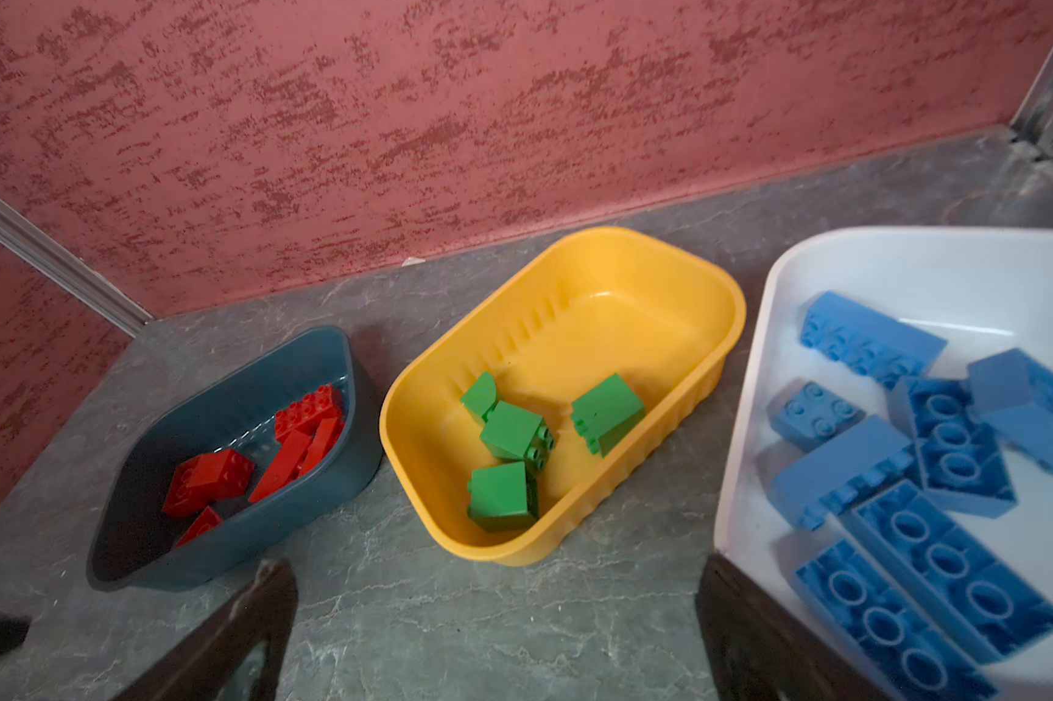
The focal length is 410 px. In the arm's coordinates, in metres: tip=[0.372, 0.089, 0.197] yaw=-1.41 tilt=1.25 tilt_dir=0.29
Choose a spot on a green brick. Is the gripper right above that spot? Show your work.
Green brick: pixel (609, 410)
Going straight down, the gripper lands at: (611, 686)
Offset right in the image ≈ 0.032 m
Offset up in the image ≈ 0.134 m
Image right, in the arm's axes = (cos(yaw), sin(yaw)) = (cos(-1.41), sin(-1.41)) = (0.160, -0.987)
Image up, in the arm's axes = (-sin(yaw), cos(yaw)) = (0.987, 0.160)
Move = offset right * image right + offset up * image up = 0.032 * (0.160, -0.987) + 0.134 * (0.987, 0.160) = (0.137, -0.010) m
New position = tip + move = (0.372, 0.089) + (0.137, -0.010) = (0.509, 0.079) m
Length of the move = sqrt(0.137^2 + (-0.010)^2) = 0.137 m
Lined up (within 0.02 m)? 0.137 >= 0.02, so no
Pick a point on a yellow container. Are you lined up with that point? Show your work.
Yellow container: pixel (621, 306)
Going straight down, the gripper lands at: (611, 686)
Offset right in the image ≈ 0.061 m
Offset up in the image ≈ 0.246 m
Image right, in the arm's axes = (cos(yaw), sin(yaw)) = (cos(-1.41), sin(-1.41)) = (0.160, -0.987)
Image up, in the arm's axes = (-sin(yaw), cos(yaw)) = (0.987, 0.160)
Move = offset right * image right + offset up * image up = 0.061 * (0.160, -0.987) + 0.246 * (0.987, 0.160) = (0.253, -0.021) m
New position = tip + move = (0.372, 0.089) + (0.253, -0.021) = (0.625, 0.068) m
Length of the move = sqrt(0.253^2 + (-0.021)^2) = 0.254 m
Lined up (within 0.02 m)? 0.254 >= 0.02, so no
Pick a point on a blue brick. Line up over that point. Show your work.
Blue brick: pixel (885, 349)
Going straight down, the gripper lands at: (611, 686)
Offset right in the image ≈ 0.192 m
Offset up in the image ≈ 0.135 m
Image right, in the arm's axes = (cos(yaw), sin(yaw)) = (cos(-1.41), sin(-1.41)) = (0.160, -0.987)
Image up, in the arm's axes = (-sin(yaw), cos(yaw)) = (0.987, 0.160)
Move = offset right * image right + offset up * image up = 0.192 * (0.160, -0.987) + 0.135 * (0.987, 0.160) = (0.164, -0.168) m
New position = tip + move = (0.372, 0.089) + (0.164, -0.168) = (0.536, -0.079) m
Length of the move = sqrt(0.164^2 + (-0.168)^2) = 0.235 m
Lined up before the move (within 0.02 m)? 0.235 >= 0.02, so no
